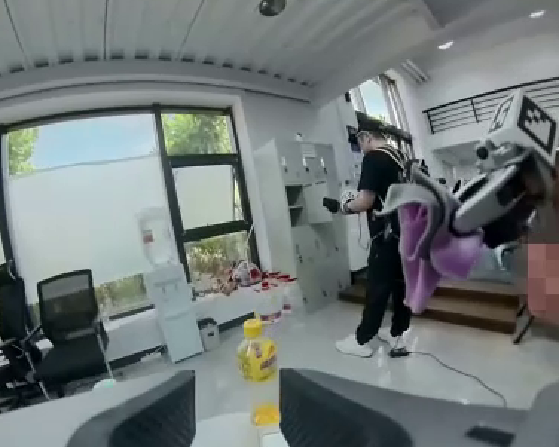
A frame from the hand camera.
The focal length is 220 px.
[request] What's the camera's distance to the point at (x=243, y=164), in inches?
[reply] About 109 in from the camera.
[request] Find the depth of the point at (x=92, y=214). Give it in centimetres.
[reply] It's 178 cm away.
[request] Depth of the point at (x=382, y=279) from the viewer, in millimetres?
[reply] Estimated at 1446 mm.
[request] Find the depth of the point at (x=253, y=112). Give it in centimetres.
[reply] I'd say 267 cm.
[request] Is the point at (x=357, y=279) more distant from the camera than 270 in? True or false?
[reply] false
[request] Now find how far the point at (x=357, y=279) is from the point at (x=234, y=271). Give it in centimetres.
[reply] About 158 cm, straight-line.
